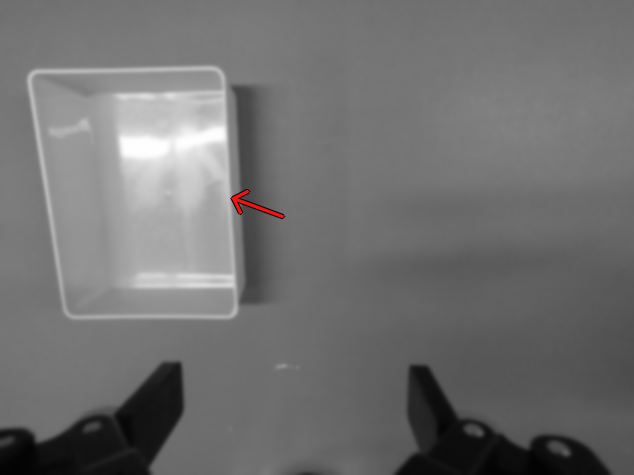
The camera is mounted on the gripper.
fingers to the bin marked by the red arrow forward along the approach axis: 36 centimeters
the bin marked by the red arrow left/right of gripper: Left
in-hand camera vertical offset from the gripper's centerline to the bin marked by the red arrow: Up 9 centimeters
